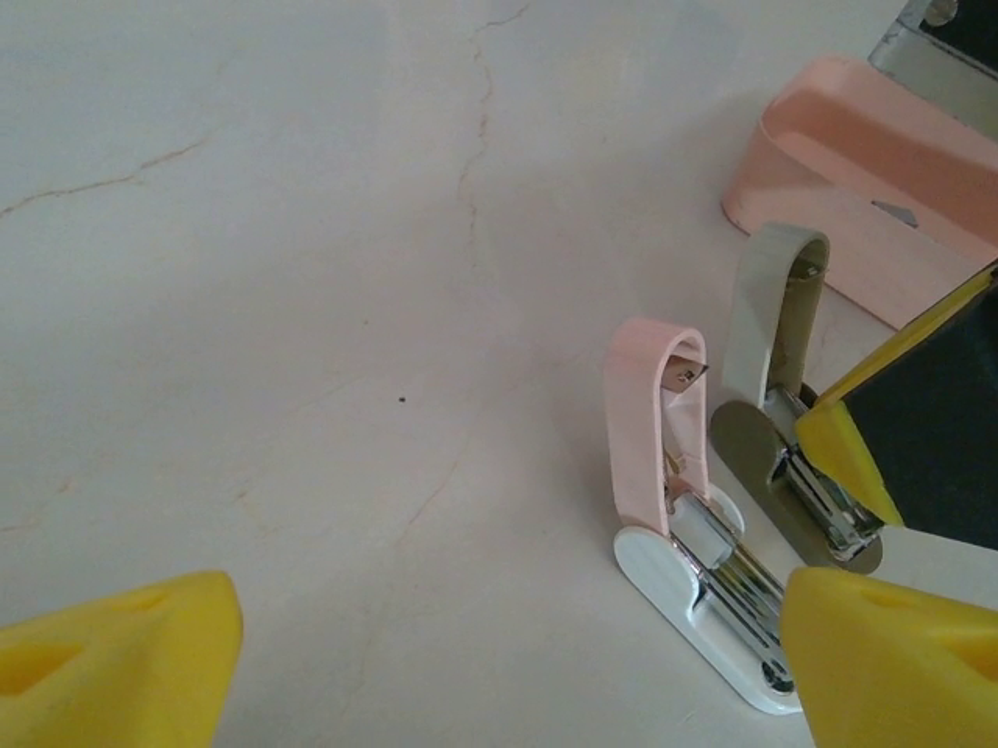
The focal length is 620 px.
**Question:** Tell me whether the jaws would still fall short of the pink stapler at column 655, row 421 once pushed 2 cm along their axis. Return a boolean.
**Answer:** True

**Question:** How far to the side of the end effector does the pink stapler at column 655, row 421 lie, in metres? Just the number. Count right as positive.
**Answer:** +0.033

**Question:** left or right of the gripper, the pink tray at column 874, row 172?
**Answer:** right

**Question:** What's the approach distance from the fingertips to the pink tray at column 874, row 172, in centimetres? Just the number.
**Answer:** 28.9

